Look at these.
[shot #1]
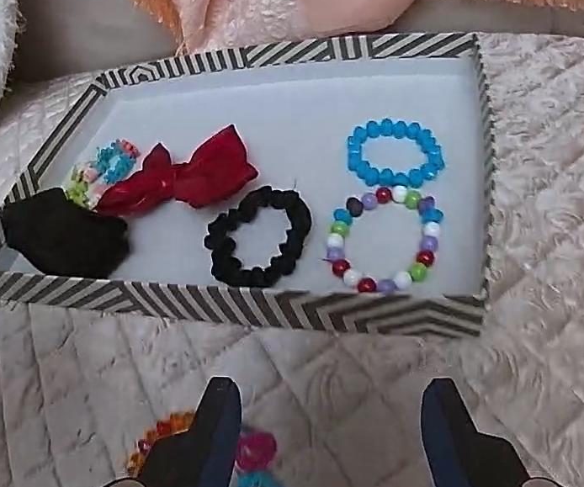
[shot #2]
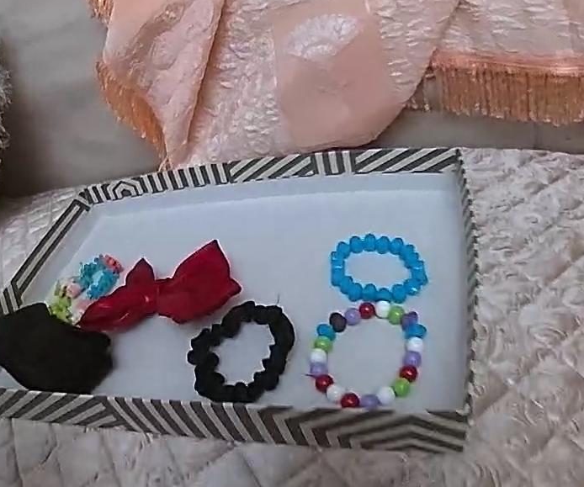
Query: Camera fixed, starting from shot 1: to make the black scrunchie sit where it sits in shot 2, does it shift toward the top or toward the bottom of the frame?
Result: Toward the bottom.
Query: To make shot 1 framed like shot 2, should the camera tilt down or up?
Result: Up.
